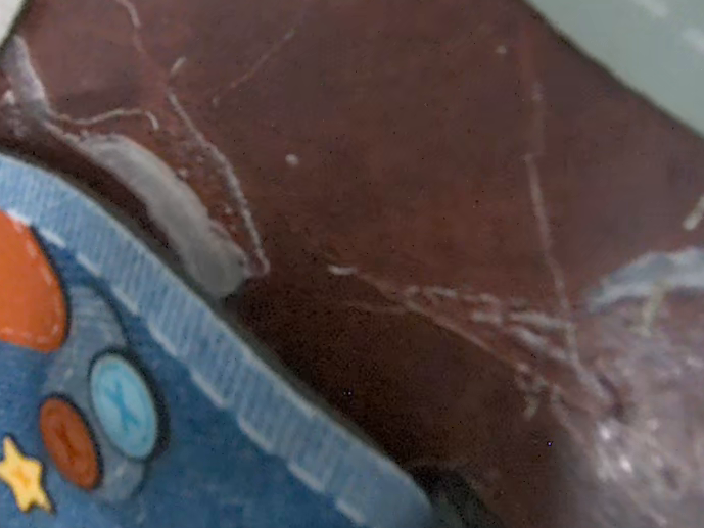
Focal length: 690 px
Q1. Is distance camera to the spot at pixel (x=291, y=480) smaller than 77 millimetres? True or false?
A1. False.

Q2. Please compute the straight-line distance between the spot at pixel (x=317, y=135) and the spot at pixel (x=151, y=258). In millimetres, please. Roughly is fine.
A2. 27

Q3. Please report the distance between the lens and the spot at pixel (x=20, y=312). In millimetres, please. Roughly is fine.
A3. 97

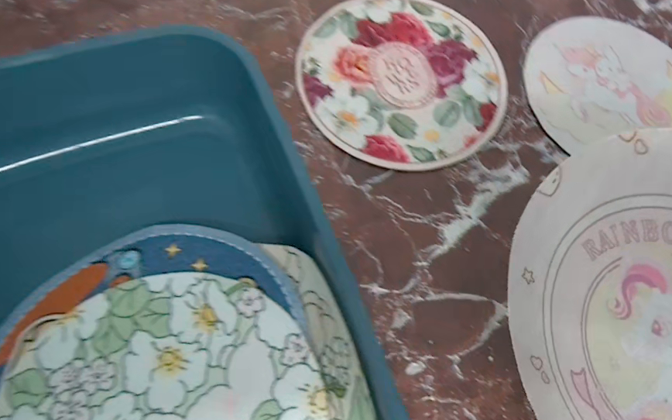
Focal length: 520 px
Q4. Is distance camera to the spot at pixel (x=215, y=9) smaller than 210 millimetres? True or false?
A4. False.

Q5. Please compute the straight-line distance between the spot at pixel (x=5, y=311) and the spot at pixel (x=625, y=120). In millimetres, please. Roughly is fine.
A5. 477

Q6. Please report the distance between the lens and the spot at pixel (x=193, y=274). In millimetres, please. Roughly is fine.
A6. 331

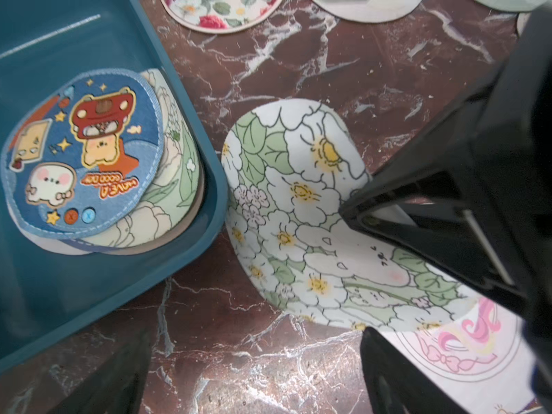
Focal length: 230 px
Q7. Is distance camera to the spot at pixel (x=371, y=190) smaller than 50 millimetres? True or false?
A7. False.

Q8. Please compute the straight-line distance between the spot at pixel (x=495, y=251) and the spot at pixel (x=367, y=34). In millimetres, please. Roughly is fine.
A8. 335

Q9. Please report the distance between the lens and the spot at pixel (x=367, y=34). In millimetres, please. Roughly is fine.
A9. 313

